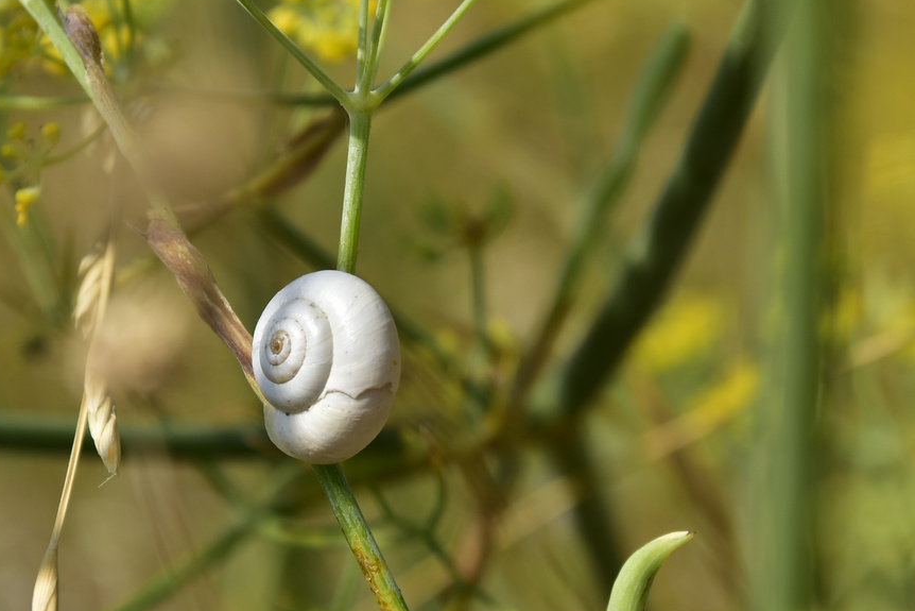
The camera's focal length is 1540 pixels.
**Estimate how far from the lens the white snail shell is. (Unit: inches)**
5.1 inches

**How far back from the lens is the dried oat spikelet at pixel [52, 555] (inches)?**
4.9 inches

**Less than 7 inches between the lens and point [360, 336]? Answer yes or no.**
yes

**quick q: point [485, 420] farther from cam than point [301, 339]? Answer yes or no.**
yes

